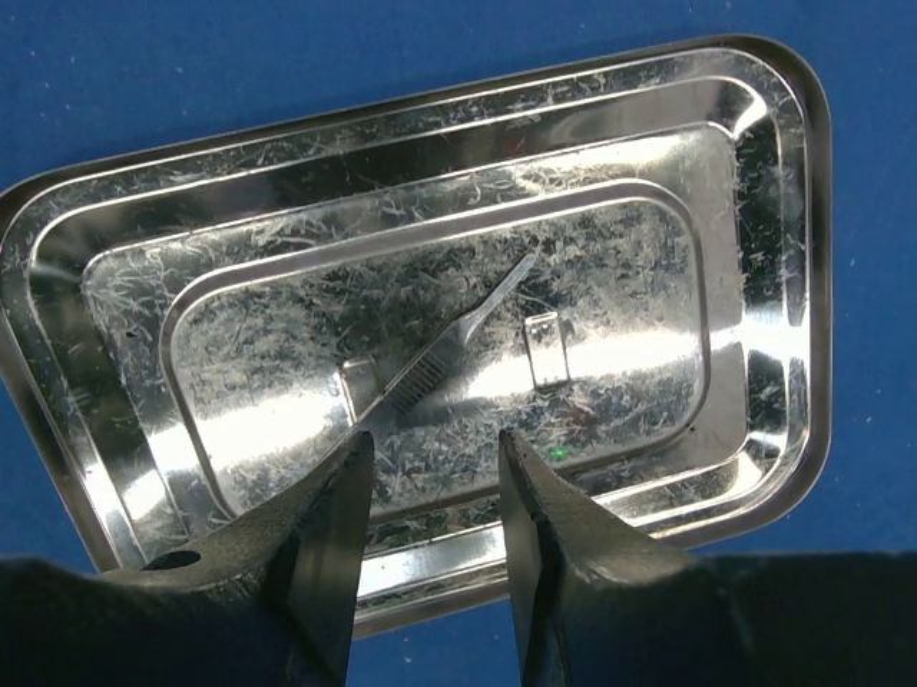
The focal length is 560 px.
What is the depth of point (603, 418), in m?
0.19
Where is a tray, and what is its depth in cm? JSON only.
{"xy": [215, 299], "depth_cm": 16.2}
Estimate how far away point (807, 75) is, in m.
0.16
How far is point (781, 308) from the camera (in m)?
0.18
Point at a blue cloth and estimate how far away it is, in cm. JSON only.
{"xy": [101, 78], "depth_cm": 14.4}
